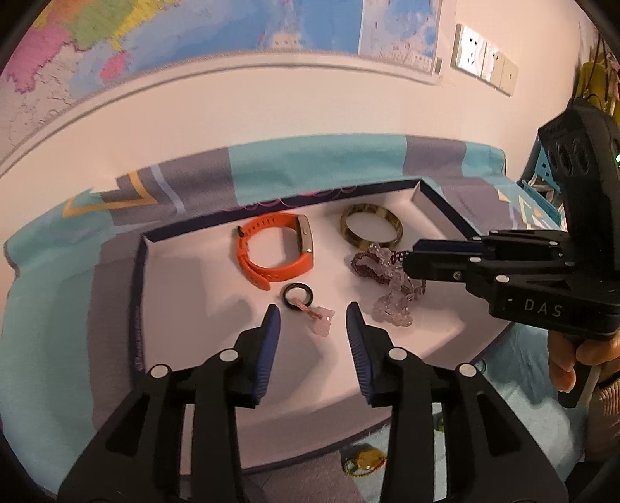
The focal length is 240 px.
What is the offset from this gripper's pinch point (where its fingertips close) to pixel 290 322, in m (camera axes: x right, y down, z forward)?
(-0.015, 0.016, 0.028)

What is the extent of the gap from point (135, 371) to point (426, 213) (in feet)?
1.00

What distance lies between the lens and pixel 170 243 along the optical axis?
0.598 feet

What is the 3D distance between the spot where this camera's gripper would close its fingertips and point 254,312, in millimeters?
52

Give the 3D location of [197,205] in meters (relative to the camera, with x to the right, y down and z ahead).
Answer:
(-0.138, -0.053, 0.259)

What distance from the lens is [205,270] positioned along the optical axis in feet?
0.59

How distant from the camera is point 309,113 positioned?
0.838 feet

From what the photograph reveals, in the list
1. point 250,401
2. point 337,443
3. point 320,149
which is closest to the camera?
point 250,401

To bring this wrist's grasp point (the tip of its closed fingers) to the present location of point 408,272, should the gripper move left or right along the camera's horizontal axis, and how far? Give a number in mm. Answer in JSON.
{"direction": "right", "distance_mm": 63}

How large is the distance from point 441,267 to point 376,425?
0.10 meters

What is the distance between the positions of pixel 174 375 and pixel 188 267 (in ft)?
0.43

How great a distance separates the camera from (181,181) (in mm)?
233

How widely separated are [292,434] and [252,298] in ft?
0.33

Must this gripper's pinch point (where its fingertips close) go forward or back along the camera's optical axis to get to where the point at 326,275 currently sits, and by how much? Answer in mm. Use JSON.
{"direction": "forward", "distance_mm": 57}

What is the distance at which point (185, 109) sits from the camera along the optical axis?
19.6 centimetres

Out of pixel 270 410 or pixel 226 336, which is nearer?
pixel 270 410

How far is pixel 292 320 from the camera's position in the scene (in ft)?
0.52

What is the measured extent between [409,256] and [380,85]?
249mm

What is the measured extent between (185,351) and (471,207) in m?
0.36

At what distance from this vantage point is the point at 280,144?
261 mm

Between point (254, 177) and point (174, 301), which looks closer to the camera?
point (174, 301)

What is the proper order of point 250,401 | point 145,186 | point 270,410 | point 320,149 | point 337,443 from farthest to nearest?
1. point 320,149
2. point 145,186
3. point 270,410
4. point 337,443
5. point 250,401

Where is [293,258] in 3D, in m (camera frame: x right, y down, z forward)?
(-0.015, 0.007, 0.196)

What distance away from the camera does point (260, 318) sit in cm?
15.9

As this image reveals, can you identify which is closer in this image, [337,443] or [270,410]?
[337,443]

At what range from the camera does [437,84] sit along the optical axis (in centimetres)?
26.8

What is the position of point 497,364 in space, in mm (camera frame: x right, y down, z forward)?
(154, 95, 135)
